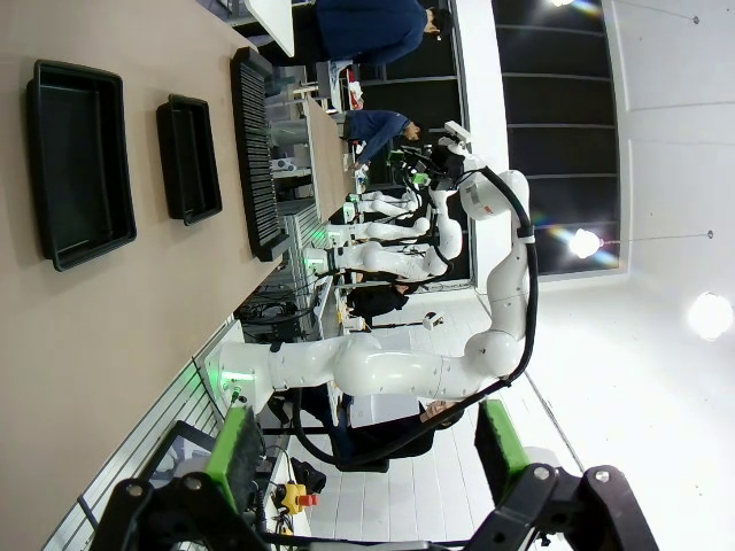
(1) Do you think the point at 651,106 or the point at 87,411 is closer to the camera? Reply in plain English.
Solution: The point at 87,411 is nearer the lens.
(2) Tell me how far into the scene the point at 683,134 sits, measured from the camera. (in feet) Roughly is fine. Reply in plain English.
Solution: Approximately 12 feet.
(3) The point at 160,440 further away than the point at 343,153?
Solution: no
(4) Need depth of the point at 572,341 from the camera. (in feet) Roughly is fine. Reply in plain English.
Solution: Approximately 14 feet.
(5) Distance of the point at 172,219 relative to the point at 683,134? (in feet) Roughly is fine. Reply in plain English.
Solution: About 18 feet apart.
